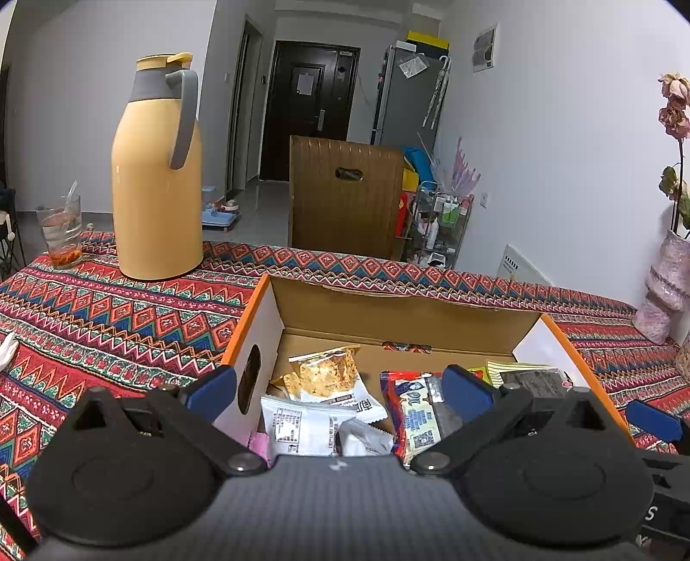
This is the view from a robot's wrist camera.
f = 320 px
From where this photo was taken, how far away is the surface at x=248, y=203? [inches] 132.5 in from the camera.
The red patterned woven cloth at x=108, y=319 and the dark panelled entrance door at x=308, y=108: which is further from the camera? That's the dark panelled entrance door.
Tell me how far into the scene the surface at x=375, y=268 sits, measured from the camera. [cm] Maybe 52.3 cm.
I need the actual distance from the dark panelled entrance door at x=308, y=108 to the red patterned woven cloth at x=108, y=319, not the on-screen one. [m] About 4.532 m, straight-line.
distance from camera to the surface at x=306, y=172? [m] Roughly 0.962 m.
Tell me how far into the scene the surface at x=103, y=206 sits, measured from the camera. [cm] 236.8 cm.
